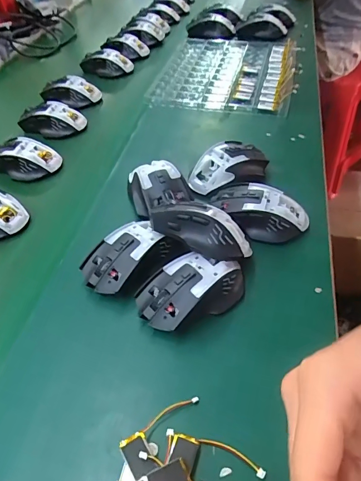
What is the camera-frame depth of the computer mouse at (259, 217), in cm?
44.4
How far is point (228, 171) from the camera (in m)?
0.484
